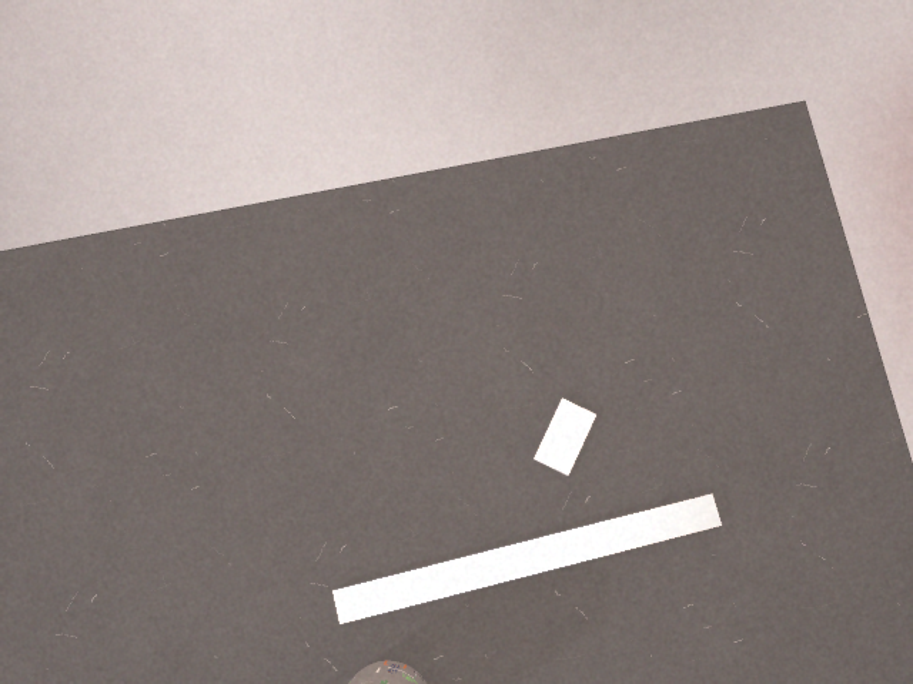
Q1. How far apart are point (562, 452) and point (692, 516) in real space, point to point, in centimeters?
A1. 10.6 cm

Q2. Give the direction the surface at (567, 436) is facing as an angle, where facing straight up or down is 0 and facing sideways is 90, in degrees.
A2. 0°

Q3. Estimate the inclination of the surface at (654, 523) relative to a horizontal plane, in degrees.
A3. 0°

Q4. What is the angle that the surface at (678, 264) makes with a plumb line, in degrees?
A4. 90°

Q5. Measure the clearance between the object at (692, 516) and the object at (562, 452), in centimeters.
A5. 3.9 cm

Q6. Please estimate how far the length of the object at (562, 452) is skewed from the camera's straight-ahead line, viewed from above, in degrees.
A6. 27°

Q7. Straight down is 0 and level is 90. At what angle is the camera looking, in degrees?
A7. 12°

